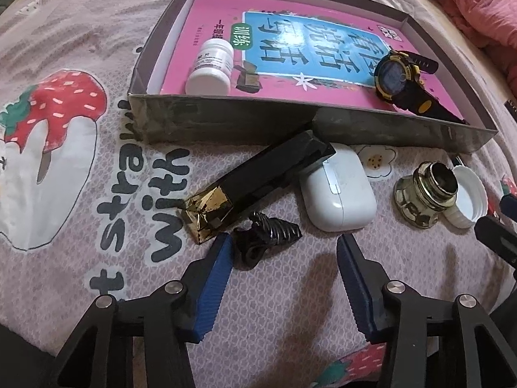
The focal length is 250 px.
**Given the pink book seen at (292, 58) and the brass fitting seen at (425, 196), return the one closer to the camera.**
The brass fitting.

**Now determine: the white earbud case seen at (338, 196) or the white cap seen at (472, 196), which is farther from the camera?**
The white cap.

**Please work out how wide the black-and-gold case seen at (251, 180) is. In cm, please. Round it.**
Around 2 centimeters.

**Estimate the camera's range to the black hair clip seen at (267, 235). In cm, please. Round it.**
Around 11 centimeters.

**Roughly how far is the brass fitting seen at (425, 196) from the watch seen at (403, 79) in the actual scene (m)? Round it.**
Around 0.09 meters.

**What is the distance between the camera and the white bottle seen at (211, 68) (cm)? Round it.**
Around 13 centimeters.

